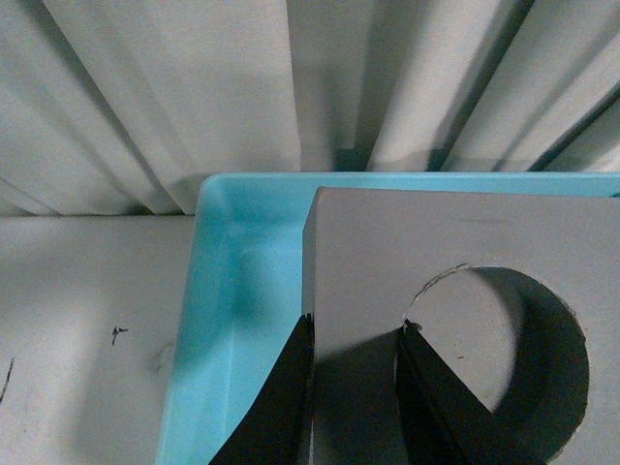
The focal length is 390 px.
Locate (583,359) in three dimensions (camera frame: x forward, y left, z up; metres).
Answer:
(0.094, -0.067, -0.030)

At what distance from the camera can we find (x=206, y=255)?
0.828ft

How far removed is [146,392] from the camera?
0.292 meters

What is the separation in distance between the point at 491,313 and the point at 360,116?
187 millimetres

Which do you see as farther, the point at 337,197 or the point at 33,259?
the point at 33,259

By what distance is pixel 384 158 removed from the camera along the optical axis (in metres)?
0.278

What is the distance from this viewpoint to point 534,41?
0.642 ft

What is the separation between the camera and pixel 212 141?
0.814ft

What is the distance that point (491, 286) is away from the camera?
108mm

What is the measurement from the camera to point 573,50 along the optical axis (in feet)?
0.632

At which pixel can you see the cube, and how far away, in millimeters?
(454,252), 97 millimeters

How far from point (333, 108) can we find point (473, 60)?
0.086m

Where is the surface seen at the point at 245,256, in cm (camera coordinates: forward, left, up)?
(33.4, 5.5, -1.6)

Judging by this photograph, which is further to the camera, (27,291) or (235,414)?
(27,291)

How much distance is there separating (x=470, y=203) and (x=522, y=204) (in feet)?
0.046

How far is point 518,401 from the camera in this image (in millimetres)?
104

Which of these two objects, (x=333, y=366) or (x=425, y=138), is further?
(x=425, y=138)

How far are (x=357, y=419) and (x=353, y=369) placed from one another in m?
0.011
